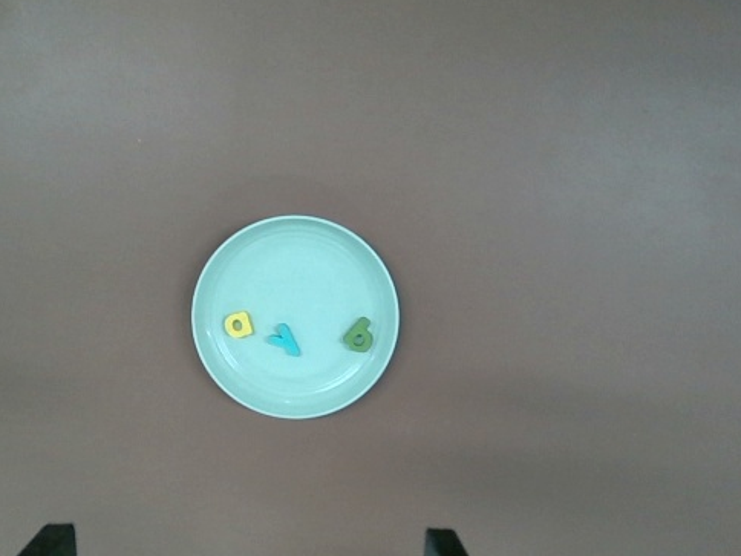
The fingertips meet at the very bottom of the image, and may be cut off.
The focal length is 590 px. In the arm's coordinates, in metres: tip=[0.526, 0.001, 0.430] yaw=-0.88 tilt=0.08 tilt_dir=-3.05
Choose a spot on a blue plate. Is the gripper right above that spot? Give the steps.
Blue plate: pixel (296, 307)
Spot straight below the gripper: (297, 309)
Gap right in the image ~ -0.002 m
Gap up in the image ~ 0.001 m
Image right, in the arm's axes = (cos(yaw), sin(yaw)) = (cos(-0.88), sin(-0.88)) = (0.637, -0.771)
Image up, in the arm's axes = (-sin(yaw), cos(yaw)) = (0.771, 0.637)
Move = gap right * image right + gap up * image up = -0.002 * (0.637, -0.771) + 0.001 * (0.771, 0.637) = (-0.001, 0.002) m
Target = tip + move = (0.526, 0.001) + (-0.001, 0.002) = (0.525, 0.003) m
Length of the move = sqrt((-0.001)**2 + 0.002**2) = 0.002 m
Lined up (within 0.02 m)? 0.002 < 0.02, so yes
